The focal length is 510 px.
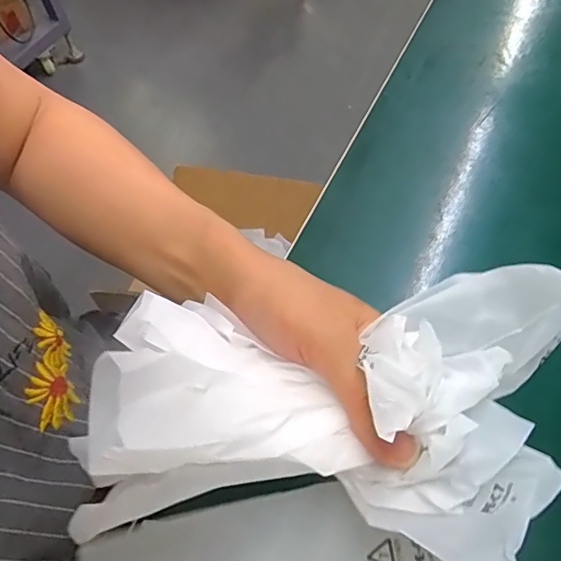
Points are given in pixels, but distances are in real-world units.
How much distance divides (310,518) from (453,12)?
569 millimetres

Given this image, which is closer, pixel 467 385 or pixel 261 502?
pixel 467 385

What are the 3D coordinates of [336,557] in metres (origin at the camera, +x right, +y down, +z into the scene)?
(0.023, 0.112, 0.208)

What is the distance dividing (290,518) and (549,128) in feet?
1.382

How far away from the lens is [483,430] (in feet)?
0.641

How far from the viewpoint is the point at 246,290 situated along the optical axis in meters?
0.224

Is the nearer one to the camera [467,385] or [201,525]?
[467,385]

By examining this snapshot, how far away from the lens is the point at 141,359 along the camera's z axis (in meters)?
0.181

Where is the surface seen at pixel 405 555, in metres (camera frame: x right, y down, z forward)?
(0.049, 0.108, 0.200)

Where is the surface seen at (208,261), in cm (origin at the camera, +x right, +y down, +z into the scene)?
(-3.4, -0.9, 24.2)

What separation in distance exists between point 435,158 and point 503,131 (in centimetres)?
7.6

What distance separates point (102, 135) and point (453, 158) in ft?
0.963

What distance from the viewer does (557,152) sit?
0.443m

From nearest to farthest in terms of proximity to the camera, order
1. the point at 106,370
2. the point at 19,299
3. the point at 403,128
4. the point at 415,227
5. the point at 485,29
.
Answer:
the point at 106,370, the point at 19,299, the point at 415,227, the point at 403,128, the point at 485,29

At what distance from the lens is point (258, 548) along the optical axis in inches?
8.57

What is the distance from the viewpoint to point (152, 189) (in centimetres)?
28.2

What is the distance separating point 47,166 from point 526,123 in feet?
1.347

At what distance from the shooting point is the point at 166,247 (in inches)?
10.22

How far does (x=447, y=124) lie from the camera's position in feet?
1.557

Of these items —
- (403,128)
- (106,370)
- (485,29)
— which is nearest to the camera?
(106,370)

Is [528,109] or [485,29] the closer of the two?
[528,109]

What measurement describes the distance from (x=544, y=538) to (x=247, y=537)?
360mm

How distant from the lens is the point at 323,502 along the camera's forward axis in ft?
0.721
